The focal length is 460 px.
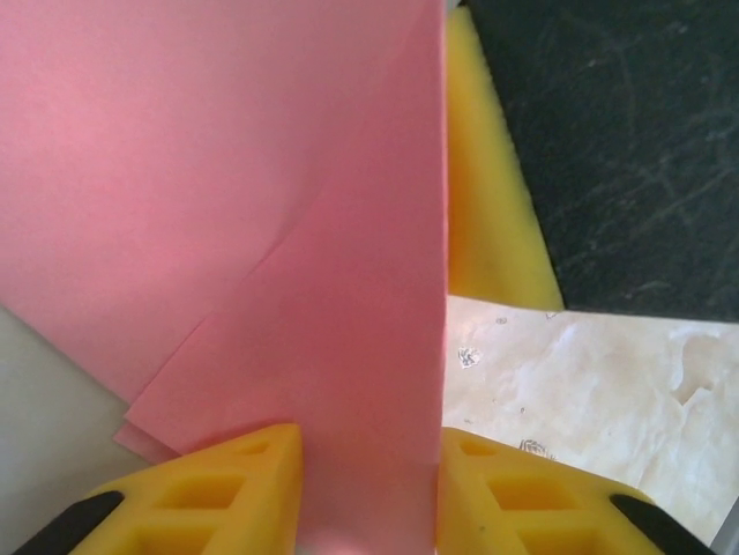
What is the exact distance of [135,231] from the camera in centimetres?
8.3

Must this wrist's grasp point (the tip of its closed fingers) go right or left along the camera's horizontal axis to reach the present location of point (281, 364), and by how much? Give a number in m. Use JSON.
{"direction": "left", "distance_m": 0.017}

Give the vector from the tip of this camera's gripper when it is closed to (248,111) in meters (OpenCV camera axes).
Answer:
(-0.024, -0.070, 0.000)

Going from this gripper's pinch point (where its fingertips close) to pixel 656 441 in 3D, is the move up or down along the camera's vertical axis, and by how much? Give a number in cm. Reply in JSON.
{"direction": "down", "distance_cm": 2.8}

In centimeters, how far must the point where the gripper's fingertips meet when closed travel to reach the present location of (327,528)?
2.1

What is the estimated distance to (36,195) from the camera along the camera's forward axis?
7.6cm

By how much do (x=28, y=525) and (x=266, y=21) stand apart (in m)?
0.104

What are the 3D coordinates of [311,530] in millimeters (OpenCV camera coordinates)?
(-11, 54, 98)

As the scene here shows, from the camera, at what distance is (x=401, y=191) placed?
7.9 cm

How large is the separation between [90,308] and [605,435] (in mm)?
163

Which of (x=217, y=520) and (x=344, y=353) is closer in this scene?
(x=217, y=520)

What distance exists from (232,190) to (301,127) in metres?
0.020

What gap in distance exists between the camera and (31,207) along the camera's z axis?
76mm

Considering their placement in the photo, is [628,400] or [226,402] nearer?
[226,402]

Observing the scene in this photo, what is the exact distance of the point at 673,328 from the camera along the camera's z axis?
0.185 metres

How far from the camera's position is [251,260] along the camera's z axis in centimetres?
9.3

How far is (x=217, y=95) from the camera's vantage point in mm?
91

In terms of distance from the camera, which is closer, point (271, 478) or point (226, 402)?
point (271, 478)

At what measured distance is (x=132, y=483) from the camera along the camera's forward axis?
6.6cm

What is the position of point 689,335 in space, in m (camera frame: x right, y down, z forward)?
(0.141, 0.023, 0.193)

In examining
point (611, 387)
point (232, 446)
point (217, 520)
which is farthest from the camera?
point (611, 387)

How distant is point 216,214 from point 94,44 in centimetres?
3.6

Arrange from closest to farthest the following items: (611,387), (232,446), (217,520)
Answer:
(217,520), (232,446), (611,387)

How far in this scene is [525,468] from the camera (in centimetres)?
7.1

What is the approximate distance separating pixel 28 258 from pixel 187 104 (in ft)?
0.130

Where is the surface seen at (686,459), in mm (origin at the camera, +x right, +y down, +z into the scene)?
(136, 75, 188)

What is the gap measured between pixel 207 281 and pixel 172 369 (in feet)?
0.059
